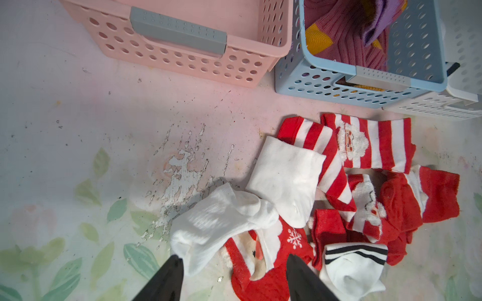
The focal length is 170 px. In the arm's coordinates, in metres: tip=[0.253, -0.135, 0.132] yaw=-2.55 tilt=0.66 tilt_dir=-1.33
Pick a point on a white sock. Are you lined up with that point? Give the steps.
White sock: pixel (231, 212)
Where the gripper would land, going straight down: (214, 223)
Offset right in the picture ≈ 0.019 m
Offset up in the picture ≈ 0.010 m
Picture right, in the arm's axes = (cos(yaw), sin(yaw)) = (cos(-2.55), sin(-2.55)) = (-0.830, -0.558)
Picture up, in the arm's axes = (-sin(yaw), cos(yaw)) = (0.558, -0.830)
Move = offset right × picture right + offset up × picture up = 0.019 × (-0.830, -0.558) + 0.010 × (0.558, -0.830) = (-0.010, -0.019) m
Target = tip + move = (0.253, -0.135) + (-0.010, -0.019) = (0.243, -0.154) m
Distance to move = √((-0.010)² + (-0.019)²) = 0.021 m
Lined up (within 0.02 m)? 0.021 ≥ 0.02, so no
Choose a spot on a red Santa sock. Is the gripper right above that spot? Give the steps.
Red Santa sock: pixel (375, 144)
Where the gripper would land, going straight down: (214, 223)
Offset right in the picture ≈ 0.257 m
Offset up in the picture ≈ 0.098 m
Picture right, in the arm's axes = (cos(yaw), sin(yaw)) = (cos(-2.55), sin(-2.55)) = (-0.830, -0.558)
Picture up, in the arm's axes = (-sin(yaw), cos(yaw)) = (0.558, -0.830)
Move = offset right × picture right + offset up × picture up = 0.257 × (-0.830, -0.558) + 0.098 × (0.558, -0.830) = (-0.159, -0.225) m
Target = tip + move = (0.253, -0.135) + (-0.159, -0.225) = (0.094, -0.360) m
Distance to move = √((-0.159)² + (-0.225)²) = 0.276 m
Lined up (within 0.02 m)? 0.276 ≥ 0.02, so no
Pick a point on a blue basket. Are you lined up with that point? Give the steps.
Blue basket: pixel (307, 75)
Where the gripper would land, going straight down: (214, 223)
Offset right in the picture ≈ 0.106 m
Offset up in the picture ≈ 0.161 m
Picture right, in the arm's axes = (cos(yaw), sin(yaw)) = (cos(-2.55), sin(-2.55)) = (-0.830, -0.558)
Picture up, in the arm's axes = (-sin(yaw), cos(yaw)) = (0.558, -0.830)
Move = offset right × picture right + offset up × picture up = 0.106 × (-0.830, -0.558) + 0.161 × (0.558, -0.830) = (0.002, -0.193) m
Target = tip + move = (0.253, -0.135) + (0.002, -0.193) = (0.255, -0.328) m
Distance to move = √(0.002² + (-0.193)²) = 0.193 m
Lined up (within 0.02 m)? 0.193 ≥ 0.02, so no
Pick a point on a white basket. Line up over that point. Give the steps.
White basket: pixel (430, 104)
Where the gripper would land, going straight down: (214, 223)
Offset right in the picture ≈ 0.330 m
Offset up in the picture ≈ 0.154 m
Picture right, in the arm's axes = (cos(yaw), sin(yaw)) = (cos(-2.55), sin(-2.55)) = (-0.830, -0.558)
Picture up, in the arm's axes = (-sin(yaw), cos(yaw)) = (0.558, -0.830)
Move = offset right × picture right + offset up × picture up = 0.330 × (-0.830, -0.558) + 0.154 × (0.558, -0.830) = (-0.188, -0.312) m
Target = tip + move = (0.253, -0.135) + (-0.188, -0.312) = (0.065, -0.447) m
Distance to move = √((-0.188)² + (-0.312)²) = 0.364 m
Lined up before moving (within 0.02 m)? 0.364 ≥ 0.02, so no
